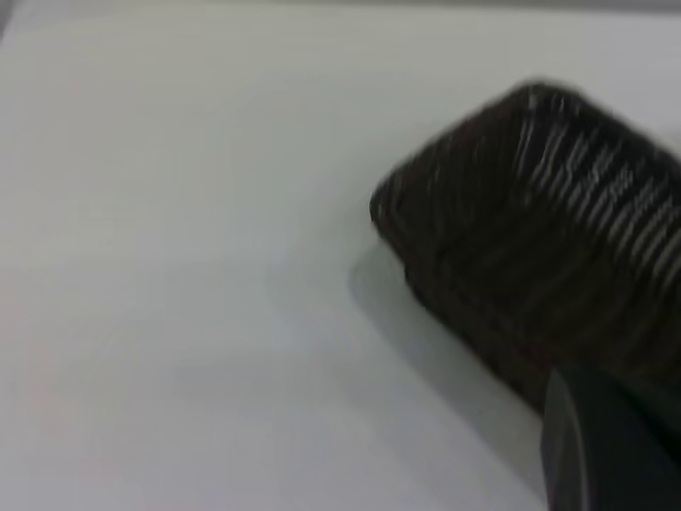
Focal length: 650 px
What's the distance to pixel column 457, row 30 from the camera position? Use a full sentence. The estimated depth of pixel column 457, row 30 from the camera is 26.8 inches.
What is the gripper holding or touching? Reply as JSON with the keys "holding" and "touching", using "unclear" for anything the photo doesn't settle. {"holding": "unclear", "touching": "unclear"}
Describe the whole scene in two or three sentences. A dark brown or black basket with slatted or ribbed sides sits on a plain white surface, running off the right side of the photo. A dark shape, probably part of the gripper, shows in the lower right corner. The rest of the surface is mostly empty, and the picture is a little blurry.
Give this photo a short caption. Dark basket on a white surface
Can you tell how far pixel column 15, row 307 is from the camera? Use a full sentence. From where the picture was taken, pixel column 15, row 307 is about 18.8 inches away.
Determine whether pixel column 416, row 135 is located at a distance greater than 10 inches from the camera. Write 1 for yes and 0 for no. 1
